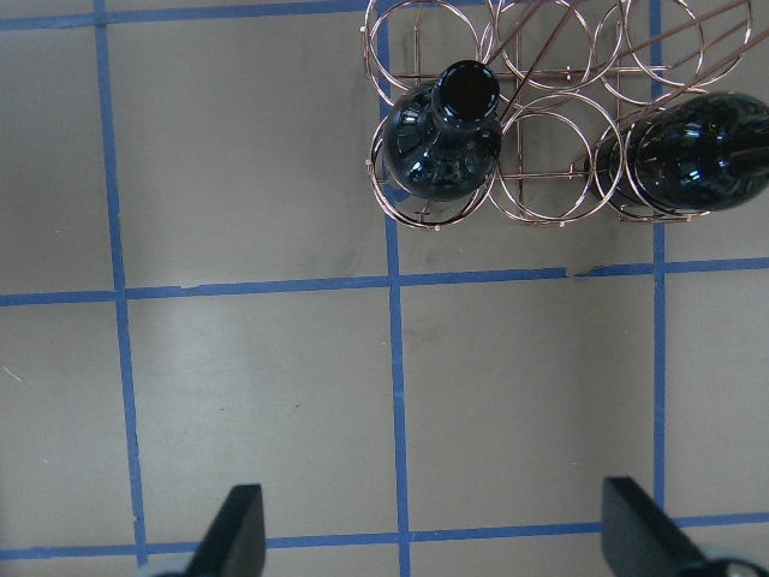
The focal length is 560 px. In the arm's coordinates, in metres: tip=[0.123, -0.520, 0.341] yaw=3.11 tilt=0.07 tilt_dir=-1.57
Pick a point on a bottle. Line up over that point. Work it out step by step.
Bottle: at (439, 162)
Going straight down, the gripper lands at: (403, 342)
Error right in the image ≈ 0.018 m
Error up in the image ≈ 0.125 m
Image right, in the arm's axes = (cos(yaw), sin(yaw)) = (cos(3.11), sin(3.11)) = (-1.000, 0.032)
Image up, in the arm's axes = (-sin(yaw), cos(yaw)) = (-0.032, -1.000)
Move = error right · image right + error up · image up = 0.018 · (-1.000, 0.032) + 0.125 · (-0.032, -1.000) = (-0.022, -0.124) m
New position = tip + move = (0.123, -0.520) + (-0.022, -0.124) = (0.101, -0.644) m
Distance to move = √((-0.022)² + (-0.124)²) = 0.126 m
Lined up to begin with (within 0.02 m)? 0.126 ≥ 0.02, so no
